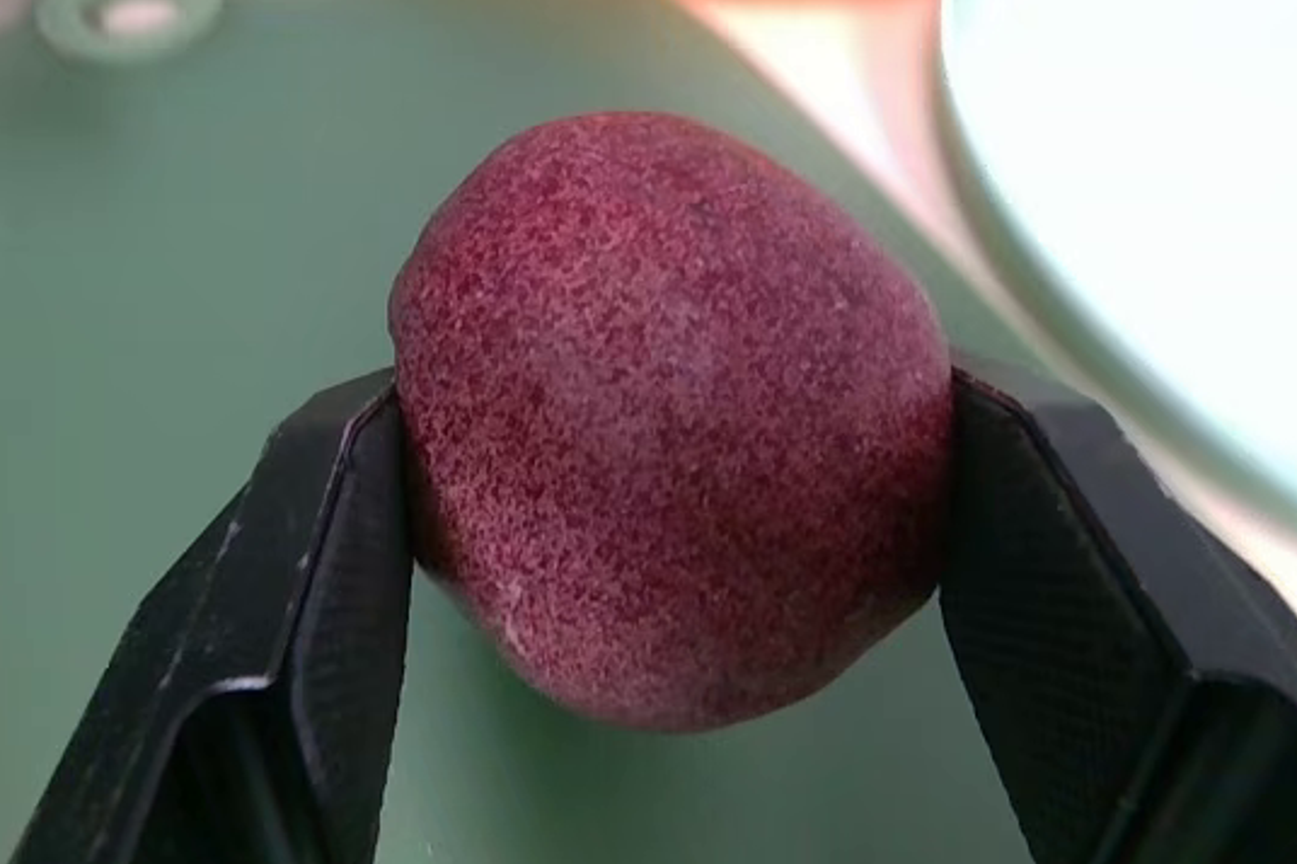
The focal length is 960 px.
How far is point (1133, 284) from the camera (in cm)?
17.6
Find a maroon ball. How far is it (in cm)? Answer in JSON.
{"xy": [673, 381], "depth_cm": 7.6}
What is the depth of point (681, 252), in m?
0.08
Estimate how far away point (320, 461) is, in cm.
7.5
